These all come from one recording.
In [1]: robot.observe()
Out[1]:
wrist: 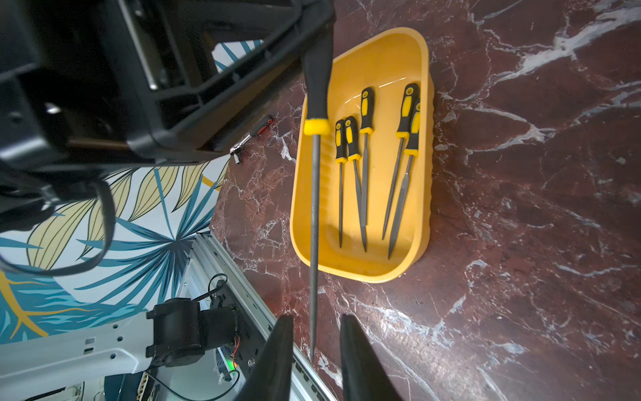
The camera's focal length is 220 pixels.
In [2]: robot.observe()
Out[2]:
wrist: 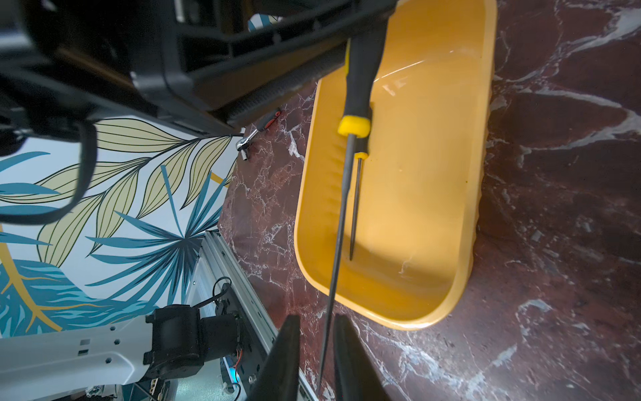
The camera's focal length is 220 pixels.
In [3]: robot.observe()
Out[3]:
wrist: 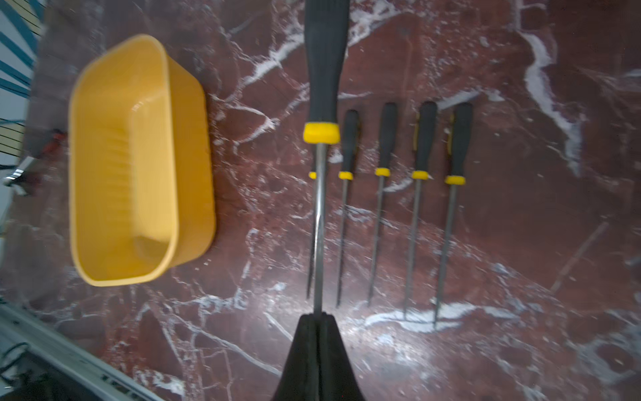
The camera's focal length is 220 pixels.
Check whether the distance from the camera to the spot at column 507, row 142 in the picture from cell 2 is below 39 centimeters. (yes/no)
yes
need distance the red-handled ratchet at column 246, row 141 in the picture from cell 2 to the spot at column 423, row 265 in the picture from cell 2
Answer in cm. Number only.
42.7
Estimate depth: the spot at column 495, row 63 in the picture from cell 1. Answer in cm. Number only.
22.6
